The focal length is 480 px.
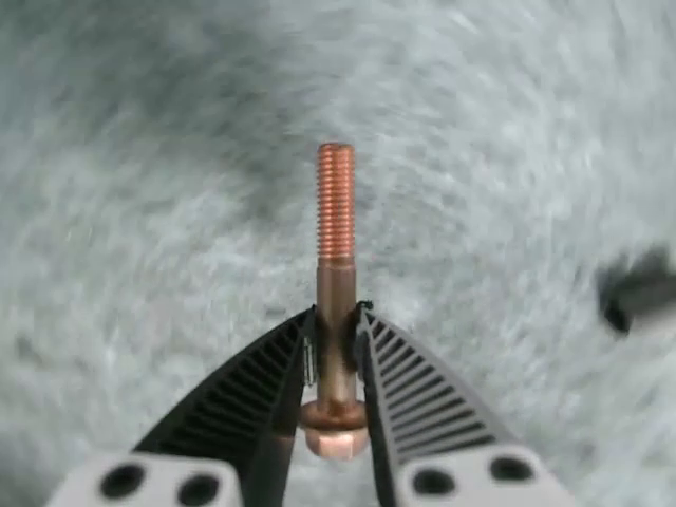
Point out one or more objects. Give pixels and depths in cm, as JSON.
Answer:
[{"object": "copper-coloured threaded bolt", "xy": [336, 202], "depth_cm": 12.9}]

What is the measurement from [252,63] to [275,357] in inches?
4.00

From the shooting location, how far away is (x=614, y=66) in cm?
18.3

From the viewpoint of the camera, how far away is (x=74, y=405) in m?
0.166

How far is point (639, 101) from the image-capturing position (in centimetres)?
18.7

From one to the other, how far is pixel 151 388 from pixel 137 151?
3.24 inches

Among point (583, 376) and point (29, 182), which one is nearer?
point (29, 182)

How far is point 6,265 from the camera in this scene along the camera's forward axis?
15.7cm

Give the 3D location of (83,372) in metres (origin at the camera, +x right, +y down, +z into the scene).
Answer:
(-0.088, 0.041, 0.165)

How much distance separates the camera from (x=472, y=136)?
0.582ft

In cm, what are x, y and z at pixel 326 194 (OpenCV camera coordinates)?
(-0.3, -1.6, 13.0)

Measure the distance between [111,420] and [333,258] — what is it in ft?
0.347

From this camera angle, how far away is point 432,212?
179mm

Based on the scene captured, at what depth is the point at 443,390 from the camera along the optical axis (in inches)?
3.68

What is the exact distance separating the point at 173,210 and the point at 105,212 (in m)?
0.022

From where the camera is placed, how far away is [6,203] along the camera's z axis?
0.154m

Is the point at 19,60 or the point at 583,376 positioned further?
the point at 583,376

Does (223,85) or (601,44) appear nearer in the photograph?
(223,85)
